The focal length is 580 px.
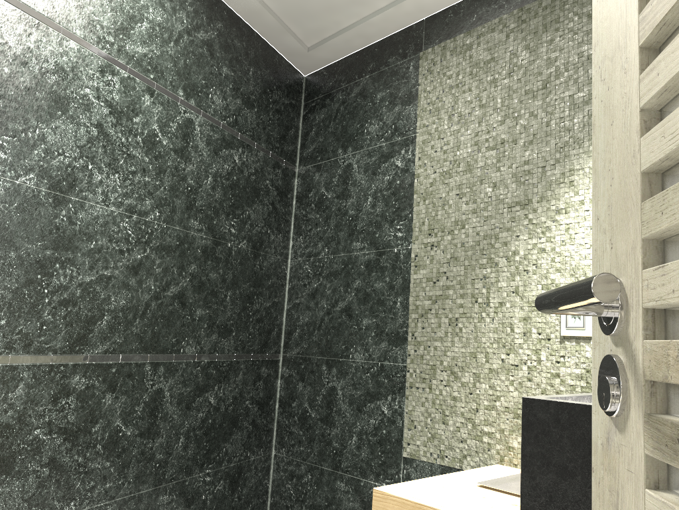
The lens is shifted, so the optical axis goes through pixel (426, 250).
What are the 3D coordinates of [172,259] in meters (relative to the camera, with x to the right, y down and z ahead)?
(-1.11, 0.04, 2.53)

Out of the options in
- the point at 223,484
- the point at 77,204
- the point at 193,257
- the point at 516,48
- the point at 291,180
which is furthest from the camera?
the point at 291,180

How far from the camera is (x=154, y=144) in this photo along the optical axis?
7.95ft

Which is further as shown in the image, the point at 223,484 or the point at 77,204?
the point at 223,484

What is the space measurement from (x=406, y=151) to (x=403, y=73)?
430 mm

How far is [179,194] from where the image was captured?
257 centimetres

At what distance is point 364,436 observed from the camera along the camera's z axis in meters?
2.79

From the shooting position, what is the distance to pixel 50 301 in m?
1.97

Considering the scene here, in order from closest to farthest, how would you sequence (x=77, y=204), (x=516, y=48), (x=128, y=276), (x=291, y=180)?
(x=77, y=204) < (x=128, y=276) < (x=516, y=48) < (x=291, y=180)

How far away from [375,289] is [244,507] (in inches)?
53.2

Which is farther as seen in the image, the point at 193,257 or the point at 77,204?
the point at 193,257

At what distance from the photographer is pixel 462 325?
247cm

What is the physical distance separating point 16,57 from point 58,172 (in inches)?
14.9

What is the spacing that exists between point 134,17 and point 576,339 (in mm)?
2135

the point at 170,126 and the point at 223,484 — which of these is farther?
the point at 223,484

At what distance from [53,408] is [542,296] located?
203 centimetres

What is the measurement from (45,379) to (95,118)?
37.2 inches

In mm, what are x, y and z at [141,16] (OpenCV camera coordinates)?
(-1160, -951, 2361)

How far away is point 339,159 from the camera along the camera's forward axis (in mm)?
3265

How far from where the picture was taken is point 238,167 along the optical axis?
9.78 feet

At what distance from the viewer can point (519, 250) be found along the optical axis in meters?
2.32

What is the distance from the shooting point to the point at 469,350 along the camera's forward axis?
7.93 ft

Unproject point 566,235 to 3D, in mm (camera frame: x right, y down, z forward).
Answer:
(528, -57, 2180)
